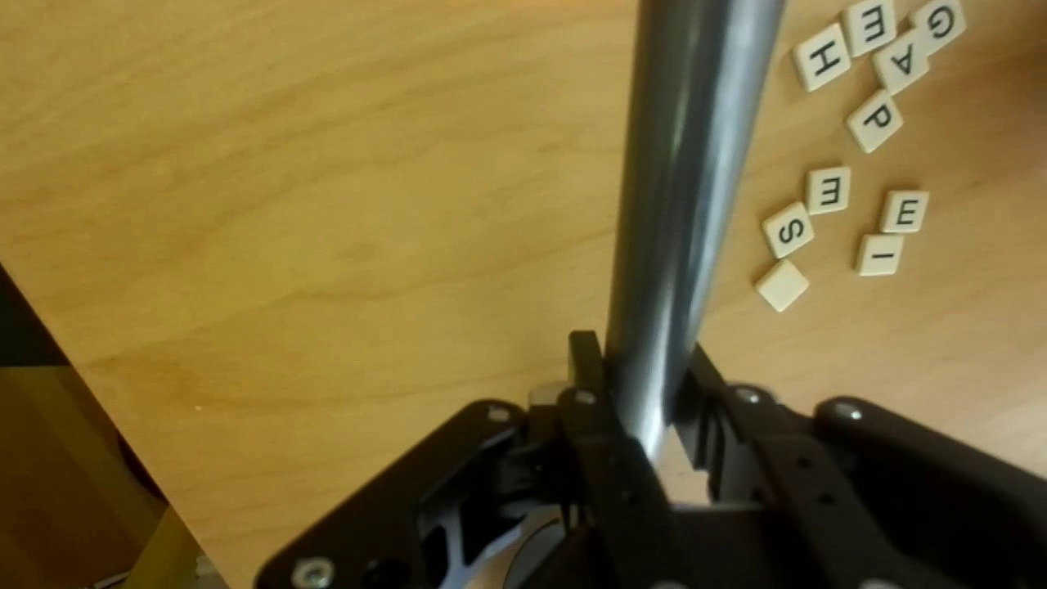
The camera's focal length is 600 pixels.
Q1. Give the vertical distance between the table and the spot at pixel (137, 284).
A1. 0 millimeters

